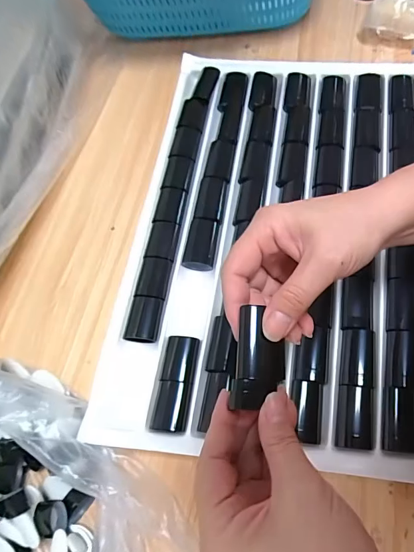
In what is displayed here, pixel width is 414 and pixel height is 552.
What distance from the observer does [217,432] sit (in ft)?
0.735

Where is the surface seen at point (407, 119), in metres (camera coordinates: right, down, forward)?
(0.252, -0.194, 0.457)

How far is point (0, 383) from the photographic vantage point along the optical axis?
356 mm

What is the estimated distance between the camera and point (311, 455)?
0.334 metres

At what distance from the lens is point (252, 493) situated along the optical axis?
22.6 cm

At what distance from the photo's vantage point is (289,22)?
586 mm

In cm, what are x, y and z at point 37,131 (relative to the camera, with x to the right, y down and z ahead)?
(-19.0, -16.9, 54.5)

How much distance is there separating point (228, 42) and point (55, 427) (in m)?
0.561

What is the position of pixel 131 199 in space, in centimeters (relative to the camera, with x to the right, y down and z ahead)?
(-8.2, -9.2, 52.9)

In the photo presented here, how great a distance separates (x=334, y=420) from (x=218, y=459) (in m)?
0.180

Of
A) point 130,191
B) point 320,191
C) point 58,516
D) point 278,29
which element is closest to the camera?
point 58,516

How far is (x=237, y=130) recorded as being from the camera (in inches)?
20.62

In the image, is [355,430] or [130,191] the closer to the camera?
[355,430]

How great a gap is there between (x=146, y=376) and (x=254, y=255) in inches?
8.82

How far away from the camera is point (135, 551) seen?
34.1 cm

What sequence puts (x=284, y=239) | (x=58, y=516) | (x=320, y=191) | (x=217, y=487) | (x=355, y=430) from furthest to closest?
(x=320, y=191)
(x=58, y=516)
(x=355, y=430)
(x=284, y=239)
(x=217, y=487)

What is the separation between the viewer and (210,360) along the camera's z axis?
40.7cm

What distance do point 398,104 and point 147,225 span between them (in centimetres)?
35.3

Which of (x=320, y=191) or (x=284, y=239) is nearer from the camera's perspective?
(x=284, y=239)

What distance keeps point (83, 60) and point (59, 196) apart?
0.717 feet

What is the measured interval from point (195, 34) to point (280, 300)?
535 mm

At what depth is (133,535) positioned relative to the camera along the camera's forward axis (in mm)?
346

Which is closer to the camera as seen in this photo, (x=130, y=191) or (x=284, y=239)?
(x=284, y=239)
